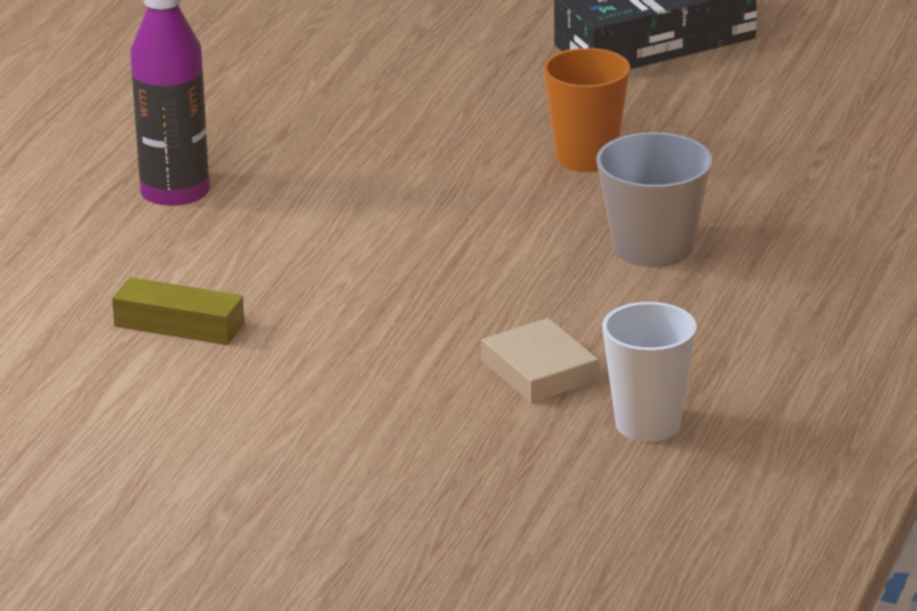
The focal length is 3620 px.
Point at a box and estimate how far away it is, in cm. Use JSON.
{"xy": [540, 360], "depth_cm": 271.8}
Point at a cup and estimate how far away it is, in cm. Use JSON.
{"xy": [653, 196], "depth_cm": 283.0}
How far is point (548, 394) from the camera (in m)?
2.708
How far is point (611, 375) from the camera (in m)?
2.641
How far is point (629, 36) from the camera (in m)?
3.159
